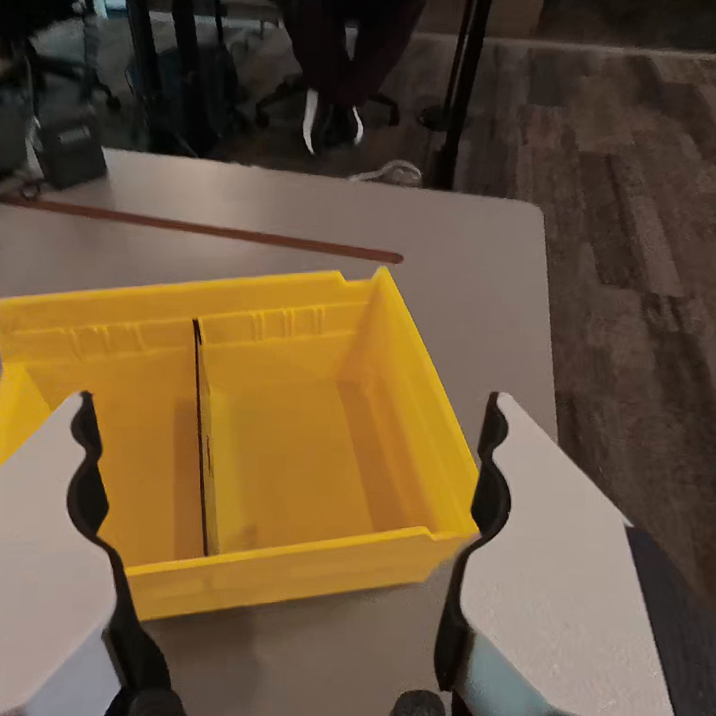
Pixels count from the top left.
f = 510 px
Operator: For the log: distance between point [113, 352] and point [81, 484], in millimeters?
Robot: 307
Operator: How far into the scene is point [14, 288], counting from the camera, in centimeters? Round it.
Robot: 50
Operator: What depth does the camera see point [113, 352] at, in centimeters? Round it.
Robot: 36
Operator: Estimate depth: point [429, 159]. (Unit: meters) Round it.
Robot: 2.38
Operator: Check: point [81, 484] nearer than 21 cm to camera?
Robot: yes
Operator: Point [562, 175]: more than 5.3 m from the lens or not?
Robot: no
